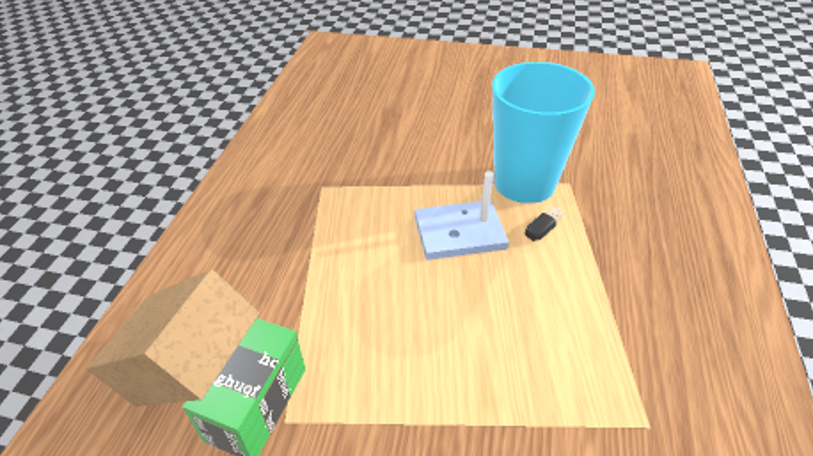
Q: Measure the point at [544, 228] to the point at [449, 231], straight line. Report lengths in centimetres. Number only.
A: 9
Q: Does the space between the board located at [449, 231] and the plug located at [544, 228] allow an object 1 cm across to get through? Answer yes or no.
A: Yes
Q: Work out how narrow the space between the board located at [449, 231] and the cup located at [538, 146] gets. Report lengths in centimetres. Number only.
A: 2
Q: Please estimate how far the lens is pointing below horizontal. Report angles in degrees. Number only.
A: 46
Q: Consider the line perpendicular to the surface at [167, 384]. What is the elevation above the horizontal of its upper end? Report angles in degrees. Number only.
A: 0
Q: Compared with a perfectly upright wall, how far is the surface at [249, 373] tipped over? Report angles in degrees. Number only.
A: 90
